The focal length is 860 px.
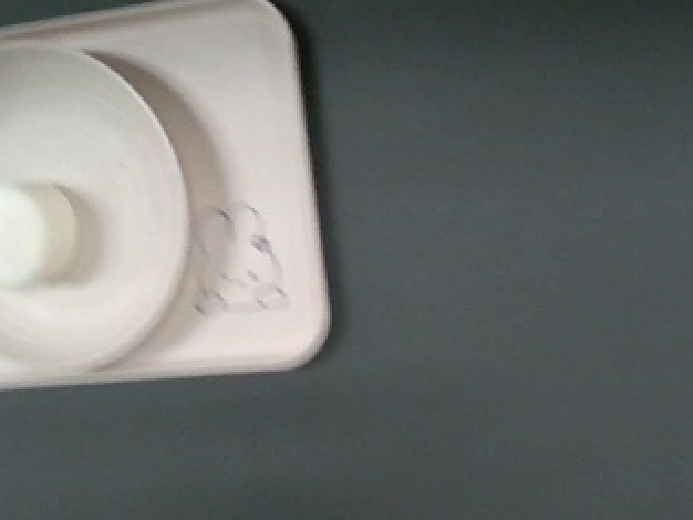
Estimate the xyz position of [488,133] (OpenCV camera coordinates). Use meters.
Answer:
(0.080, -0.070, 0.479)

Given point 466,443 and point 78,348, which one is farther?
point 78,348

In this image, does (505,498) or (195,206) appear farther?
(195,206)

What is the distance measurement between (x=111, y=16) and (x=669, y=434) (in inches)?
16.03

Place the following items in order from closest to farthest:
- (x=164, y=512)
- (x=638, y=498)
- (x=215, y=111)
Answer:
(x=638, y=498) < (x=215, y=111) < (x=164, y=512)

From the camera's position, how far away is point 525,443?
488 mm

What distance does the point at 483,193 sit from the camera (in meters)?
0.482

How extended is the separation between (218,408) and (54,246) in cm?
13.7

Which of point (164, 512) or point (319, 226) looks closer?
point (319, 226)

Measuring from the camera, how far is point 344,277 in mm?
511

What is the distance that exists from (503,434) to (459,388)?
0.124 feet

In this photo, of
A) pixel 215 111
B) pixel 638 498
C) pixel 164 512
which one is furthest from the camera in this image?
pixel 164 512

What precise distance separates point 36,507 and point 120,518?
0.062m

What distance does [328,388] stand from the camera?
20.47 inches

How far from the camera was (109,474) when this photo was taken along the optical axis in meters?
0.569

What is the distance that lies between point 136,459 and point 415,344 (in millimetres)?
201

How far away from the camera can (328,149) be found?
19.95 inches

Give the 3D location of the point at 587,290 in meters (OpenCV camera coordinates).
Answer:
(0.135, 0.017, 0.470)

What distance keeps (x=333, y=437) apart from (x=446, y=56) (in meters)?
0.234

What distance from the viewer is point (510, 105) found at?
1.556 feet

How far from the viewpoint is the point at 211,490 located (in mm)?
549

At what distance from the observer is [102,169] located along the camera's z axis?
21.61 inches

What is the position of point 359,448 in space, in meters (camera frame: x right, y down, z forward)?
(0.009, 0.115, 0.518)
